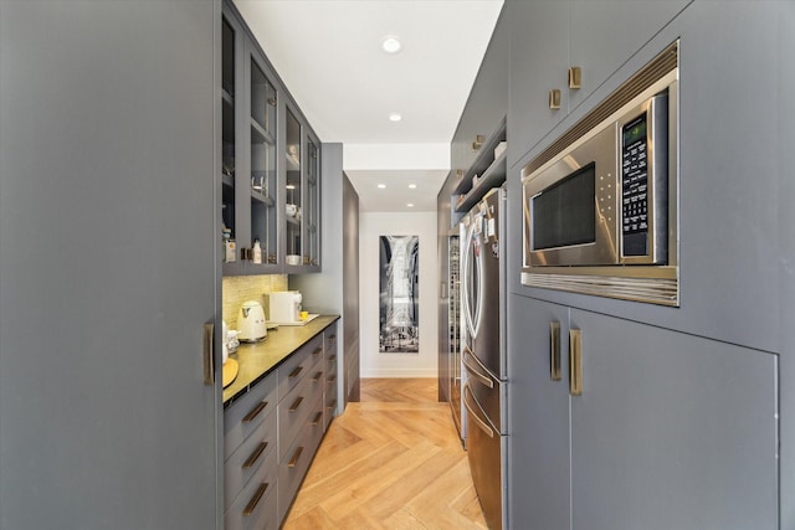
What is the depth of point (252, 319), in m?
2.186
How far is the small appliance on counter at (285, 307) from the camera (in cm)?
278.5
